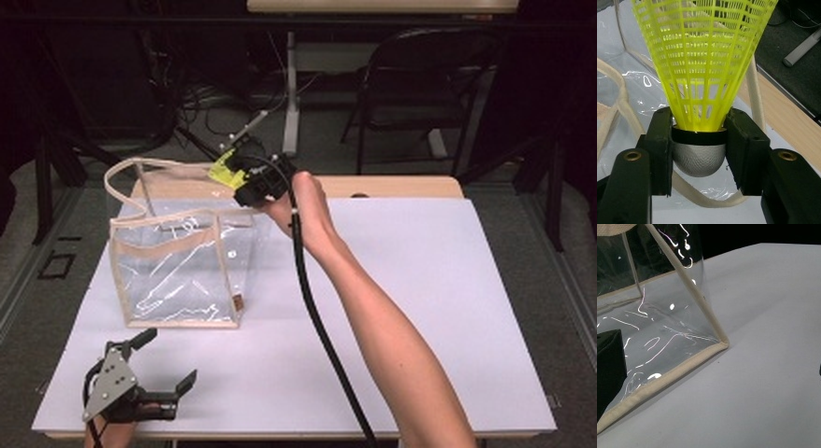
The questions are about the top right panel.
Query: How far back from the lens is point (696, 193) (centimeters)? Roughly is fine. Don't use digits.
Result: Ten centimetres.
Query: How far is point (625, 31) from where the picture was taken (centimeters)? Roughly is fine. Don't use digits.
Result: Thirty-seven centimetres.
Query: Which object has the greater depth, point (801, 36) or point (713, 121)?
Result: Point (801, 36).
